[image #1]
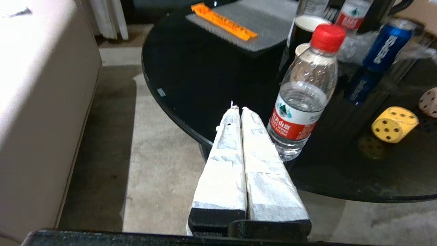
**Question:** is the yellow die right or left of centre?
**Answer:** right

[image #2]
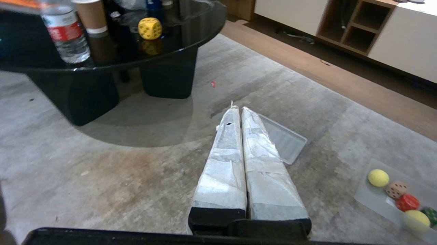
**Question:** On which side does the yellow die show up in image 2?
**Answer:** left

